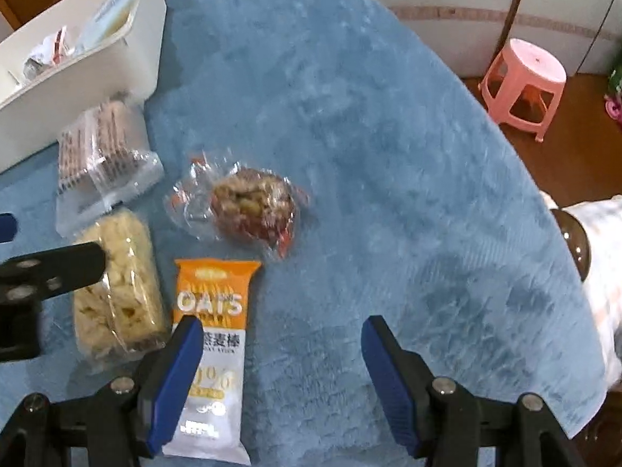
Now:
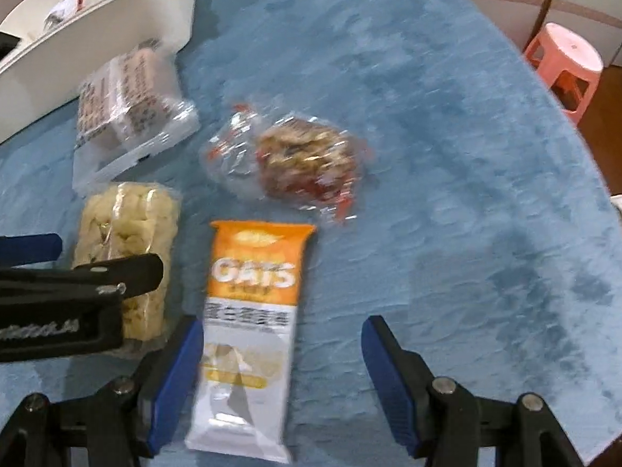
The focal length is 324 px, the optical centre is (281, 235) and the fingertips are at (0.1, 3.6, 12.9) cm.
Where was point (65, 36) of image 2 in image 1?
[44, 87]
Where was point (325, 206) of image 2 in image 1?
[268, 244]
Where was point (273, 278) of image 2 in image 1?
[226, 307]
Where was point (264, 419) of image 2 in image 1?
[225, 425]
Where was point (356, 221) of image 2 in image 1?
[296, 255]
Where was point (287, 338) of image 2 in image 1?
[239, 357]
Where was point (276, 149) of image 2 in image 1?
[227, 197]
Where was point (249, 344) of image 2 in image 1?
[208, 362]
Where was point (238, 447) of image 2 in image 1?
[205, 451]
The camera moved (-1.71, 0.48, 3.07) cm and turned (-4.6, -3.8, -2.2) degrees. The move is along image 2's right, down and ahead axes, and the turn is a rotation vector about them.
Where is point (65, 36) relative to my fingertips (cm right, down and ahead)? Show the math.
Same point in image 1: (44, 87)
Lens distortion: too large to triangulate
Depth ≈ 17.9 cm
Right of the camera ≈ -17.3 cm
Down from the camera ≈ -16.0 cm
From the fingertips = (right, down, depth) − fingertips = (-17.3, -16.0, 17.9) − (0.1, 3.6, 12.9) = (-17.4, -19.6, 5.0) cm
Between the fingers? no
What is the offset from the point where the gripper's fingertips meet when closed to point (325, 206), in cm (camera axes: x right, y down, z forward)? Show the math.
Same point in image 1: (268, 244)
Lens distortion: small
With the camera's turn undone = (268, 244) rotated by (4.6, 3.8, 2.2) degrees = (290, 218)
Disparity in x = 290 − 325 = -35 px
Pixels from centre = 290 − 281 = 9 px
Depth = (focal length × move right − pixels from centre × move ahead) / disparity = (324 × (-1.71) − 9 × 3.07) / (-35) = (-554.04 − 27.63) / (-35) = -581.67 / (-35) = 16.6 cm
Right of the camera = (x − centre x) × depth / focal length = (325 − 281) × 16.6 / 324 = 2.3 cm
Down from the camera = (y − centre y) × depth / focal length = (206 − 235) × 16.6 / 324 = -1.5 cm
From the fingertips = (right, down, depth) − fingertips = (2.3, -1.5, 16.6) − (0.1, 3.6, 12.9) = (2.2, -5.1, 3.7) cm
Between the fingers? no
